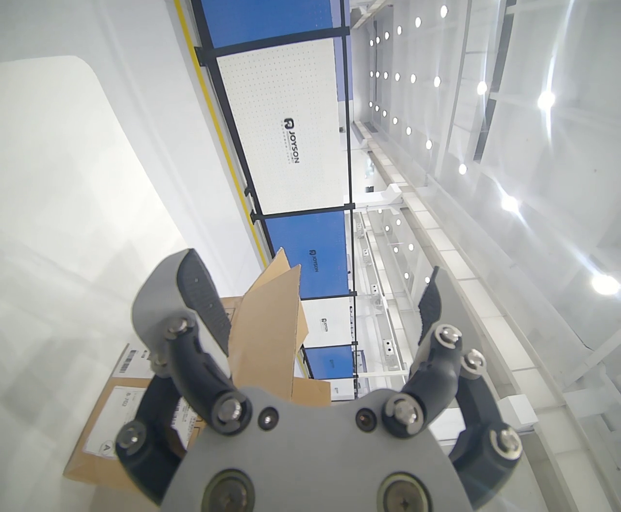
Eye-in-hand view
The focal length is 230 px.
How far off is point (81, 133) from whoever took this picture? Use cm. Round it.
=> 28 cm.
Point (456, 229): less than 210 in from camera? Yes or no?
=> No.
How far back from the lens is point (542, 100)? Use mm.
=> 4039 mm.
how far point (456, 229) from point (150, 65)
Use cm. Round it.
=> 780 cm.
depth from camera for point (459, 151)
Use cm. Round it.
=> 665 cm.
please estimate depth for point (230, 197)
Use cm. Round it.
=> 216 cm.
